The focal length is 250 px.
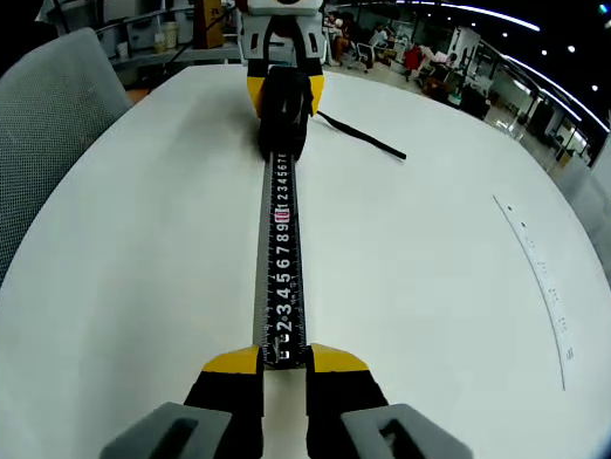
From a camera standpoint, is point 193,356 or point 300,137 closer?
point 193,356

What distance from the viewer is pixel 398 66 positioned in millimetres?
4209

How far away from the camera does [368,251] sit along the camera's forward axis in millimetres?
189

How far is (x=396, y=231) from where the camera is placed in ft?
0.69

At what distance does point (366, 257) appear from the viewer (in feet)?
0.61

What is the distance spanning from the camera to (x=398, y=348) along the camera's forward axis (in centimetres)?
14.0

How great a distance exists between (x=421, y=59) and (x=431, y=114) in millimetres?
5134

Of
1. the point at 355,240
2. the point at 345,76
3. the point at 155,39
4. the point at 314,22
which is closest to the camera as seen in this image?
the point at 355,240

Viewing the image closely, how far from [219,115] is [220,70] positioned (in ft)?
0.91

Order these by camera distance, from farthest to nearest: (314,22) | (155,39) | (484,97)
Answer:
(484,97)
(155,39)
(314,22)

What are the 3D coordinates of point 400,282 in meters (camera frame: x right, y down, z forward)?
(0.072, 0.040, 0.174)

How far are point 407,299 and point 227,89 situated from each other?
16.74 inches

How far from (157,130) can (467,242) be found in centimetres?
38.9

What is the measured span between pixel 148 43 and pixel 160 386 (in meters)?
1.58

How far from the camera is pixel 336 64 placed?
3797 mm

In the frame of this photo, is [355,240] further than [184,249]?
Yes

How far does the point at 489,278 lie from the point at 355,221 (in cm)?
15.2

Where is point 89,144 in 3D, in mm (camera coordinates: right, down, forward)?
(-331, -134, 257)

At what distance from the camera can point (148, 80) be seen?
1228 millimetres

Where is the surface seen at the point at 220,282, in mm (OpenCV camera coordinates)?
(-54, 34, 151)

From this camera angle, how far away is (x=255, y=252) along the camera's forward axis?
0.17 metres

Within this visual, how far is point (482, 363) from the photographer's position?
0.14 metres

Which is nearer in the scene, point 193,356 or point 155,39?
point 193,356
